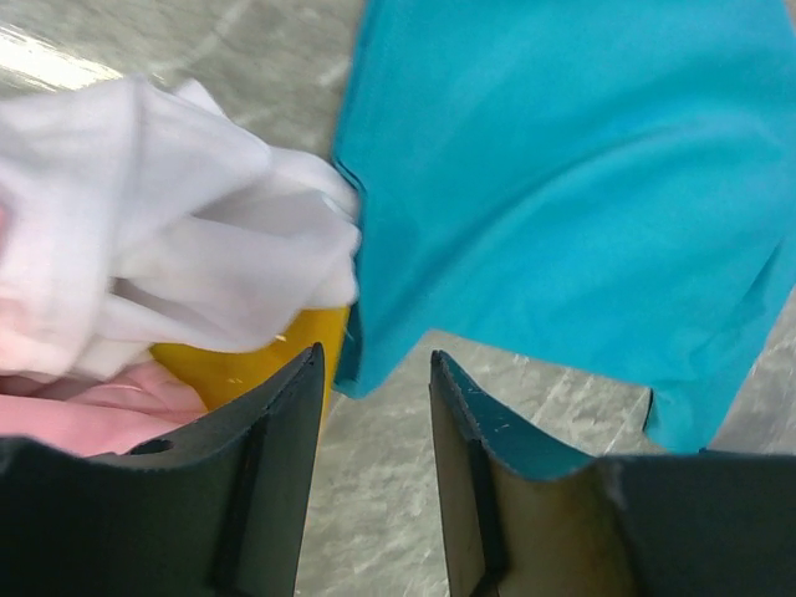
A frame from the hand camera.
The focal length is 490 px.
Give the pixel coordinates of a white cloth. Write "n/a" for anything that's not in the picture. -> (163, 224)
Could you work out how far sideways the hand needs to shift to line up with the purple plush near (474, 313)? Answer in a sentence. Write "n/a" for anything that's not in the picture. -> n/a
